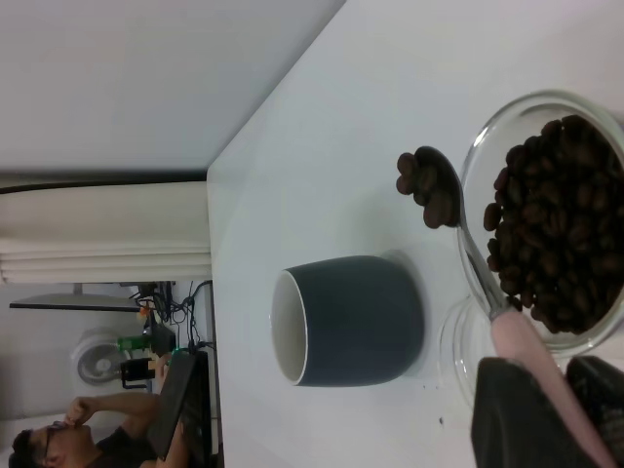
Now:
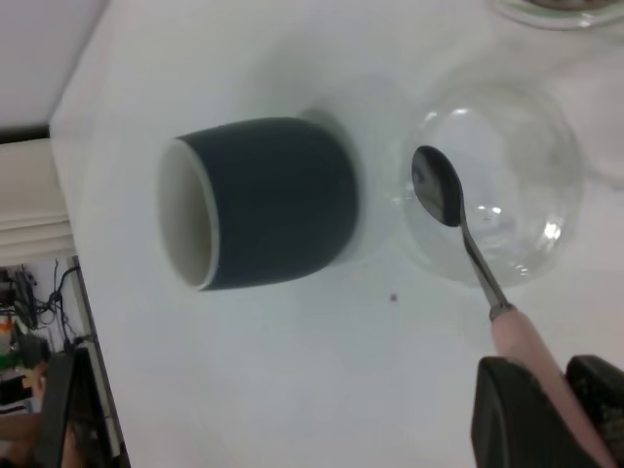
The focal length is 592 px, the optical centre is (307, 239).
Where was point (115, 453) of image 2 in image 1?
[214, 452]
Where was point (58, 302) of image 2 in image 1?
[191, 307]
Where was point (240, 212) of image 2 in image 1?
[328, 336]
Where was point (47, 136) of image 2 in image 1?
[204, 179]
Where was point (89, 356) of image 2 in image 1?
[207, 360]
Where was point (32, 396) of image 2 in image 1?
[154, 377]
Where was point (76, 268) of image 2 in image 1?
[210, 283]
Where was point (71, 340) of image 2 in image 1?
[195, 343]
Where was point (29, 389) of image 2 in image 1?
[153, 371]
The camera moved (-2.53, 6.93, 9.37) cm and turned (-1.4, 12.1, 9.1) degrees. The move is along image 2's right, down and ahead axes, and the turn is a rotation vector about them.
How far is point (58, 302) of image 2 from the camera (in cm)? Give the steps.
In image 1: (191, 307)
Lens distortion: small
With the camera's turn undone = (191, 307) rotated by (1.4, -12.1, -9.1) degrees = (67, 325)
Disparity in y = 325 - 302 = 23 px
Pixels from centre = 325 - 239 = 86 px
Depth = (focal length × move down - pixels from centre × move ahead) / disparity = (592 × 6.93 - 86 × 9.37) / 23 = (4102.56 - 805.82) / 23 = 3296.74 / 23 = 143.3 cm
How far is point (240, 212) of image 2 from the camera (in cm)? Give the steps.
In image 1: (328, 336)
Lens distortion: small
With the camera's turn undone = (328, 336) rotated by (1.4, -12.1, -9.1) degrees = (217, 328)
Disparity in y = 328 - 212 = 116 px
Pixels from centre = 328 - 239 = 89 px
Depth = (focal length × move down - pixels from centre × move ahead) / disparity = (592 × 6.93 - 89 × 9.37) / 116 = (4102.56 - 833.93) / 116 = 3268.63 / 116 = 28.2 cm
